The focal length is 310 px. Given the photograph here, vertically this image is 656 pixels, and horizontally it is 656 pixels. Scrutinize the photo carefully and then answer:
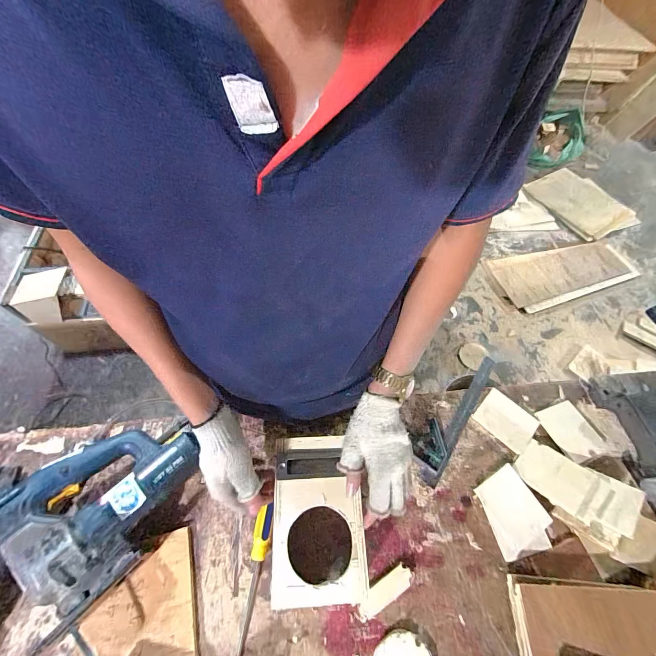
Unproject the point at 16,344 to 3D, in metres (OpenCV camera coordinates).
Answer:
(-1.402, 0.074, 1.395)

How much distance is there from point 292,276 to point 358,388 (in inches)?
10.15

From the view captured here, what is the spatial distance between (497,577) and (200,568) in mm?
448

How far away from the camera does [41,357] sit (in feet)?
4.555

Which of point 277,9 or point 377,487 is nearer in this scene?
point 277,9

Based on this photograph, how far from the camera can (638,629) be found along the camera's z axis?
413 mm

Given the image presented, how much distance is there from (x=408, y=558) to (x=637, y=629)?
299 millimetres

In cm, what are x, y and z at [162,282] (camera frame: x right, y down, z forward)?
(-14.3, -4.0, 26.8)

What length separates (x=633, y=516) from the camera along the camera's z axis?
18.35 inches

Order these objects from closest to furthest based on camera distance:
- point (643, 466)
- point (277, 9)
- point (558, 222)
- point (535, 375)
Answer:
point (277, 9) < point (643, 466) < point (535, 375) < point (558, 222)

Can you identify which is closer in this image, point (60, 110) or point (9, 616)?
point (60, 110)

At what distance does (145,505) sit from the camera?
17.57 inches

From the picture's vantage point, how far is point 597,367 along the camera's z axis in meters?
1.428

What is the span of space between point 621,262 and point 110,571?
2.478m

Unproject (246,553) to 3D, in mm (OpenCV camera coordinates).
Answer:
(-126, 348, 478)

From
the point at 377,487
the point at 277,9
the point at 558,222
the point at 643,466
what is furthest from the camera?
the point at 558,222

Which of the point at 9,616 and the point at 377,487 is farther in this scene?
the point at 9,616

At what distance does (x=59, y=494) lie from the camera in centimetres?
44.1

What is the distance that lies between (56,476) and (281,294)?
0.462m

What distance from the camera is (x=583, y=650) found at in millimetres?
393

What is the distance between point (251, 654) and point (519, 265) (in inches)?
77.84

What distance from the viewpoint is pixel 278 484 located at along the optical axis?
1.468 ft

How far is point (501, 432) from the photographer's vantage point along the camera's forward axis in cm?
58.1
